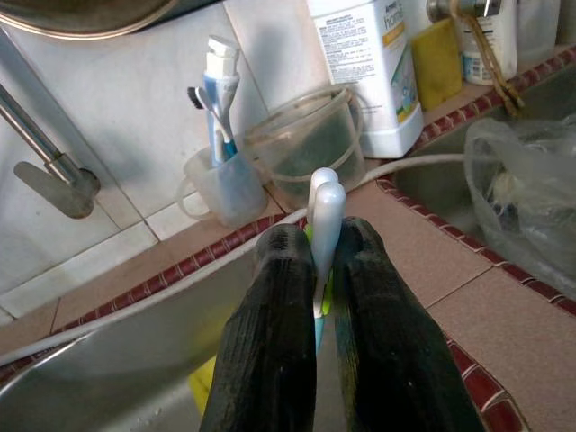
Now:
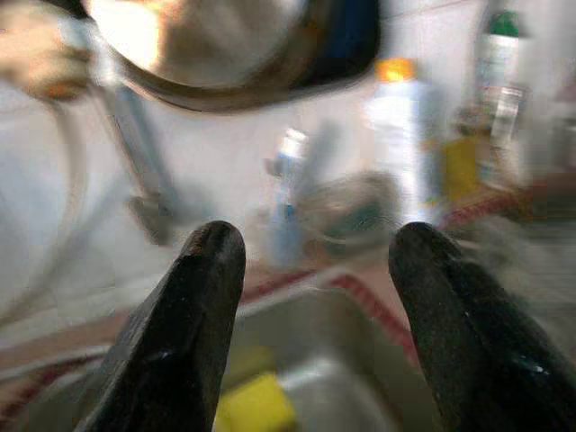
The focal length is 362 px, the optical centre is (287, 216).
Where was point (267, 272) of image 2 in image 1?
[225, 227]
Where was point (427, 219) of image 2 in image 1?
[401, 136]
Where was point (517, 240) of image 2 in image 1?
[509, 143]
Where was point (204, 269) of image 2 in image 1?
on the gripper
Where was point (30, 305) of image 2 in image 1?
out of view
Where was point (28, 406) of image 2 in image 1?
out of view
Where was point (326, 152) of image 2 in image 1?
[270, 68]
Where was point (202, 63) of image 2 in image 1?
out of view
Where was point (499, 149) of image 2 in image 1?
[483, 32]
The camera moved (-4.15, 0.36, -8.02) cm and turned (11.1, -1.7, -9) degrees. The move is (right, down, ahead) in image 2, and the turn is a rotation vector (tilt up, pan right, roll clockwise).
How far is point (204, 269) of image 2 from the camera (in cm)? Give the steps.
Match in image 1: it moves with the camera, so can't triangulate
Estimated depth ≈ 7.9 cm
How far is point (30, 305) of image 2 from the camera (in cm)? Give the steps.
Match in image 1: out of view, so can't triangulate
Estimated depth ≈ 45.7 cm
